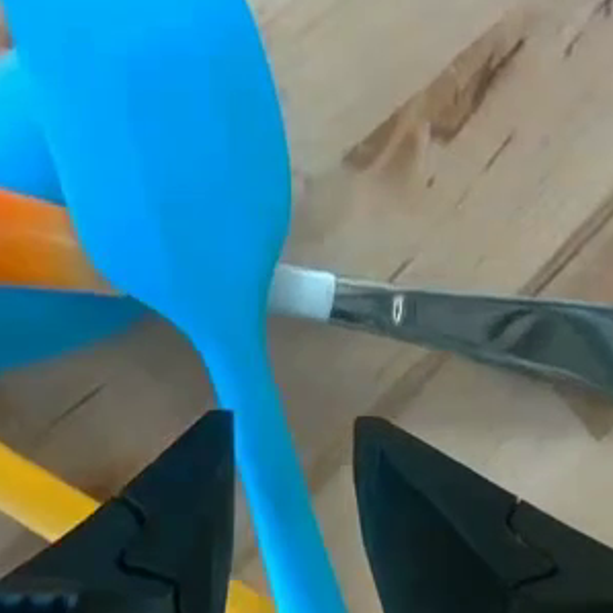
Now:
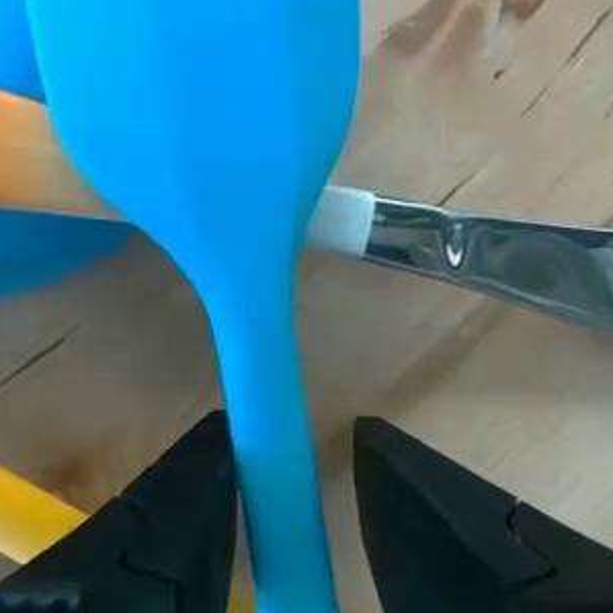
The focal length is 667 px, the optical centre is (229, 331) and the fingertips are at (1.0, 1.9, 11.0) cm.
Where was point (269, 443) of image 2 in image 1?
[264, 459]
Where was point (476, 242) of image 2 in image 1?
[416, 308]
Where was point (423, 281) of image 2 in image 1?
[377, 340]
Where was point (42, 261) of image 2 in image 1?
[82, 330]
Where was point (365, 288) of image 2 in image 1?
[334, 348]
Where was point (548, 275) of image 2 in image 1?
[476, 331]
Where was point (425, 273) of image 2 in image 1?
[377, 332]
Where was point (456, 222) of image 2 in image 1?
[399, 293]
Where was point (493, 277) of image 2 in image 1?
[431, 333]
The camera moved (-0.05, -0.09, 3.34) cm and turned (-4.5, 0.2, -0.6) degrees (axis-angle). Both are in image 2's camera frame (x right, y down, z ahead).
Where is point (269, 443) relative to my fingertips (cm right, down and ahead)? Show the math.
Same point in image 1: (264, 459)
Lens distortion: small
Without the rotation = (264, 459) rotated by (4.5, -0.2, 0.6) degrees = (260, 406)
Disparity in y = 406 − 443 = -37 px
Pixels from centre = 406 − 331 = 75 px
Depth = (focal length × move down − pixels from centre × move ahead) / disparity = (667 × (-0.09) − 75 × 3.34) / (-37) = (-60.03 − 250.5) / (-37) = -310.53 / (-37) = 8.4 cm
Right of the camera = (x − centre x) × depth / focal length = (269 − 229) × 8.4 / 667 = 0.5 cm
Down from the camera = (y − centre y) × depth / focal length = (443 − 331) × 8.4 / 667 = 1.4 cm
From the fingertips = (right, down, depth) − fingertips = (0.5, 1.4, 8.4) − (1.0, 1.9, 11.0) = (-0.5, -0.5, -2.6) cm
Would the fingertips close on that exact spot? maybe
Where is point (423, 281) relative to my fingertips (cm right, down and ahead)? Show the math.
Same point in image 1: (377, 340)
Lens distortion: small
Without the rotation = (377, 340) rotated by (4.5, -0.2, 0.6) degrees = (375, 289)
Disparity in x = 375 − 423 = -48 px
Pixels from centre = 375 − 229 = 146 px
Depth = (focal length × move right − pixels from centre × move ahead) / disparity = (667 × (-0.05) − 146 × 3.34) / (-48) = (-33.35 − 487.64) / (-48) = -520.99 / (-48) = 10.9 cm
Right of the camera = (x − centre x) × depth / focal length = (423 − 229) × 10.9 / 667 = 3.2 cm
Down from the camera = (y − centre y) × depth / focal length = (281 − 331) × 10.9 / 667 = -0.8 cm
From the fingertips = (right, down, depth) − fingertips = (3.2, -0.8, 10.9) − (1.0, 1.9, 11.0) = (2.2, -2.7, -0.1) cm
Would the fingertips close on that exact spot? no
